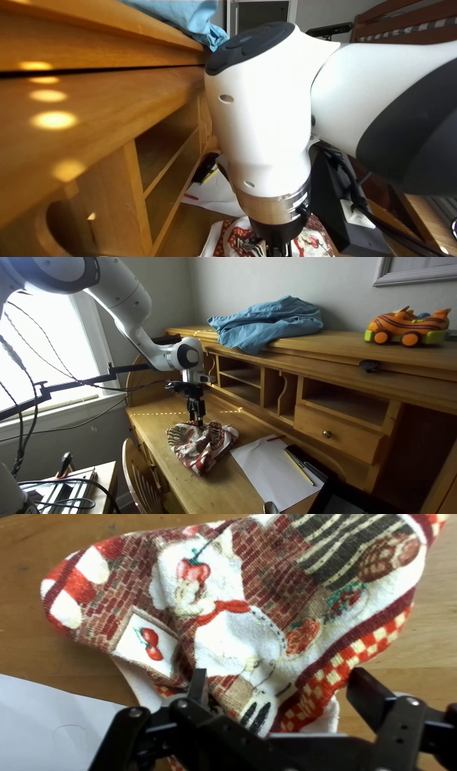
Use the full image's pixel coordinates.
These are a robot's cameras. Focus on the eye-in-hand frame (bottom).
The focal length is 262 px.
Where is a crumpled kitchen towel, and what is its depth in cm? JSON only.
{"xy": [221, 635], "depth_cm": 20.2}
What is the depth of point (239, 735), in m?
0.09
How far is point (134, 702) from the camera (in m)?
0.28
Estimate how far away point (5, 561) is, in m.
0.31
